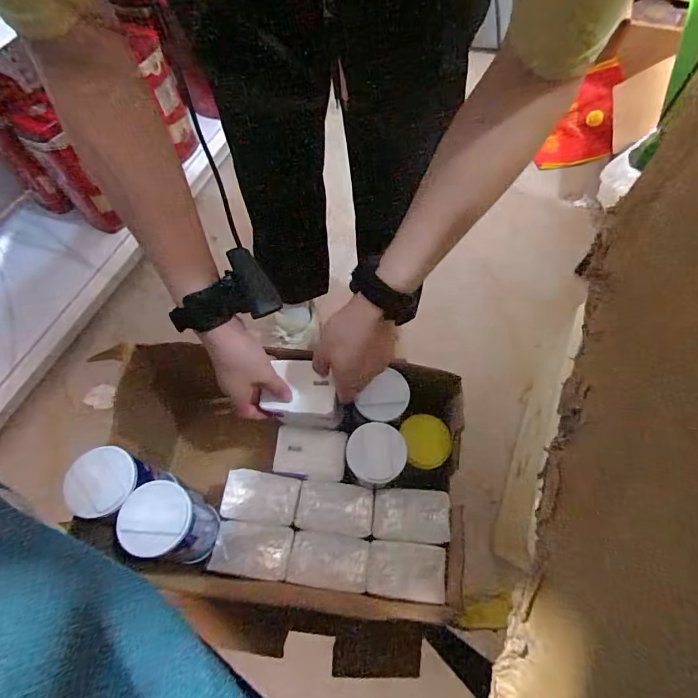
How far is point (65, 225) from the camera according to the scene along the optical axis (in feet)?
3.484

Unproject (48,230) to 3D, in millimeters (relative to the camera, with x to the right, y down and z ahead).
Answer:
(-732, -289, 1039)

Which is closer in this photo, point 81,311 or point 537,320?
point 81,311

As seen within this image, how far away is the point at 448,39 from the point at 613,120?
2.941ft

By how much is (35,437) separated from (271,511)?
71.3 cm

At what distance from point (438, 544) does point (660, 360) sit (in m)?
0.332

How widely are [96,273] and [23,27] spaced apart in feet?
2.970

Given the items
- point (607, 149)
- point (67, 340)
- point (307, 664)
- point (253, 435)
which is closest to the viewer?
point (253, 435)

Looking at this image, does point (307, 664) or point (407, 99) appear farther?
point (307, 664)

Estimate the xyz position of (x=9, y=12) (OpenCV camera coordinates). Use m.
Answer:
(-0.213, -0.211, 0.267)

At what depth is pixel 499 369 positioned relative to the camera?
1060 mm

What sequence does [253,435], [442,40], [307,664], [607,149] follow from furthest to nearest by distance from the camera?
[607,149]
[307,664]
[253,435]
[442,40]

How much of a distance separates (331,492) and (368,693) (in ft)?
1.788

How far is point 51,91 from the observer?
306mm

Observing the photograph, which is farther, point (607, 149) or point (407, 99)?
point (607, 149)

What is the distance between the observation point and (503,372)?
1.053 m

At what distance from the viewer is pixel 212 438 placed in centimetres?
66.0

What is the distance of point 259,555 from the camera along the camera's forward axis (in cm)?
48.0

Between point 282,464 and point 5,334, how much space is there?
0.902 meters

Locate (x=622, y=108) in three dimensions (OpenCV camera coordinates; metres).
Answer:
(0.691, -0.608, 1.078)

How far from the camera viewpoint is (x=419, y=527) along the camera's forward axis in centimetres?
48.6

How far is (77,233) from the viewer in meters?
1.070

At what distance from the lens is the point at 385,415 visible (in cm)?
48.7
